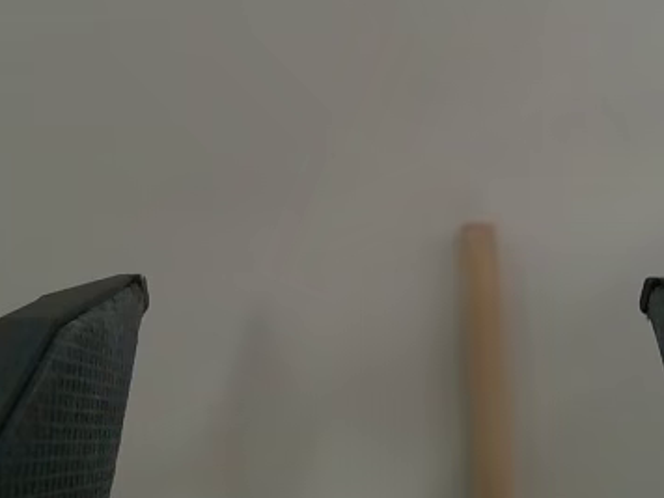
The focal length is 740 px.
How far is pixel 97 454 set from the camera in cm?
8.2

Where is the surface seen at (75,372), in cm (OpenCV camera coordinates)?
(-2.7, 1.3, 7.7)

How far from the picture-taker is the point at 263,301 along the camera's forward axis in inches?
5.73

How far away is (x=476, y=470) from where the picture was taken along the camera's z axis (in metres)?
0.139

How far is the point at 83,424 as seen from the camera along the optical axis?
0.256 ft

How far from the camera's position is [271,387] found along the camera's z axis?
140mm

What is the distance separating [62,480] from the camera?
0.073 meters

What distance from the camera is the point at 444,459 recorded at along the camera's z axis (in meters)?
0.140

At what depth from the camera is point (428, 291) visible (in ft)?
0.490

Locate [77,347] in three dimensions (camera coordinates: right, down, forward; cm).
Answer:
(-2.7, 1.0, 7.8)

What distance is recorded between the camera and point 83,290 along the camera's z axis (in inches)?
3.51
